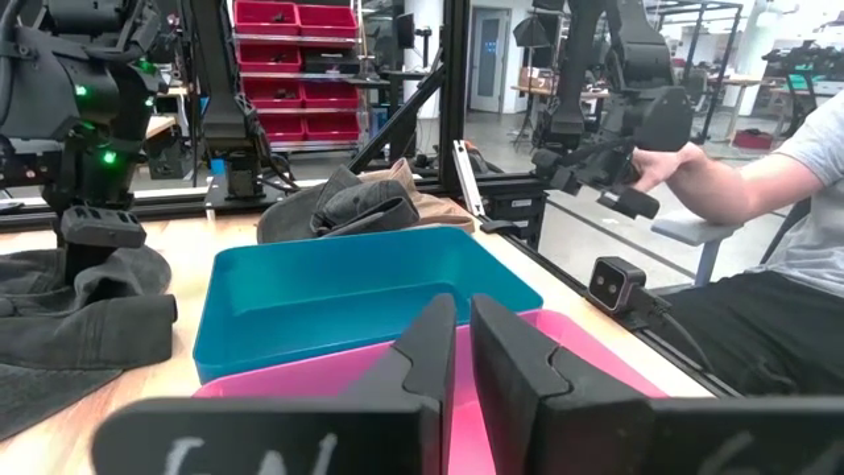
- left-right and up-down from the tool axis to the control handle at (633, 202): 21 centimeters to the right and 6 centimeters down
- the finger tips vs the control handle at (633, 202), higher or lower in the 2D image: lower
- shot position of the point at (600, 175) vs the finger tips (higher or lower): higher
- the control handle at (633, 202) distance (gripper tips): 42 centimeters
